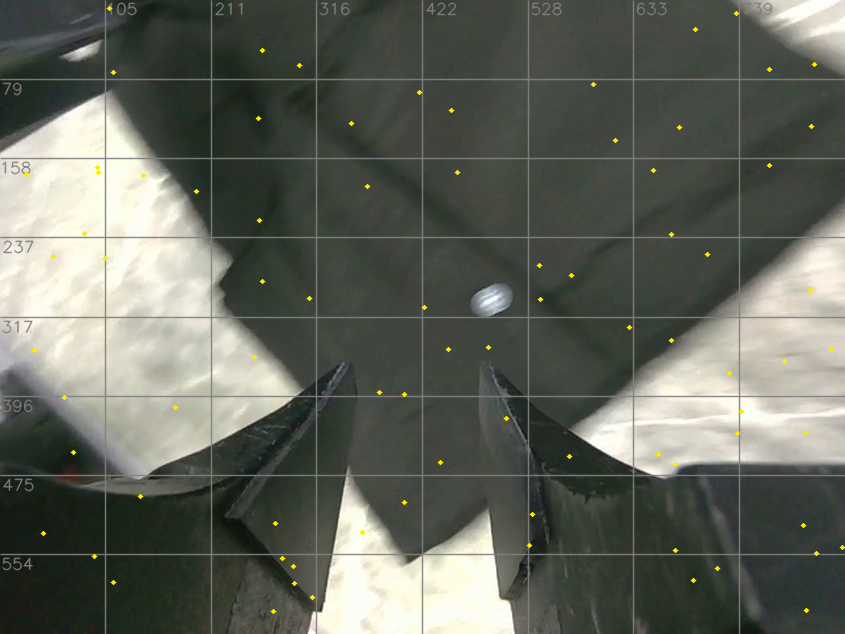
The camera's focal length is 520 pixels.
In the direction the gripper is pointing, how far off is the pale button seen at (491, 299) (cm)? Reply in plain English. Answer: About 6.4 cm, forward only.
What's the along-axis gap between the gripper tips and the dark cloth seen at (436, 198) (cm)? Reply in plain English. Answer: 10.5 cm ahead.
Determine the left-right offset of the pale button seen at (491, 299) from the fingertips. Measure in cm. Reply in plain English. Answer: That's 2.9 cm to the right.
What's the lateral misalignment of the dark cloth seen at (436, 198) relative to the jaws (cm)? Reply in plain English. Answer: 0.6 cm to the right.
